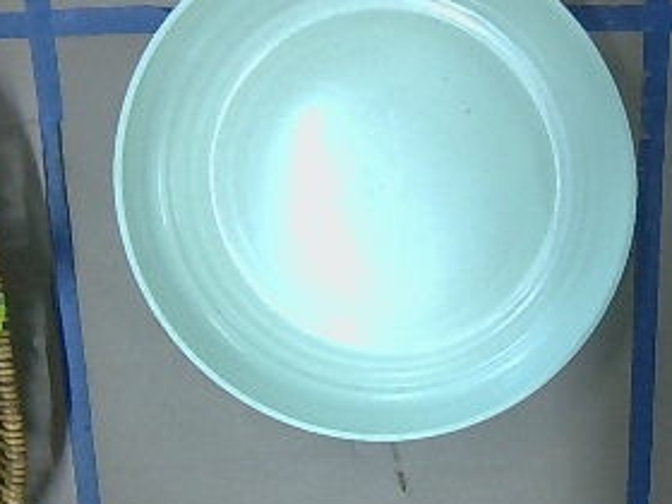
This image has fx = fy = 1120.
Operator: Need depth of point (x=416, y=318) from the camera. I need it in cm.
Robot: That's 45.4 cm.
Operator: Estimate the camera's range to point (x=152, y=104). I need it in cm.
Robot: Roughly 43.9 cm.
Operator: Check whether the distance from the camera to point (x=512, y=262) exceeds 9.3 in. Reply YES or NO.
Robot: YES.
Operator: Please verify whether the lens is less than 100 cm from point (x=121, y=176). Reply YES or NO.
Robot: YES.
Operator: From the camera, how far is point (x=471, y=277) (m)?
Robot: Its depth is about 0.448 m.
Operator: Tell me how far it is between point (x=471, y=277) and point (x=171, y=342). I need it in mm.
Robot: roughly 130 mm
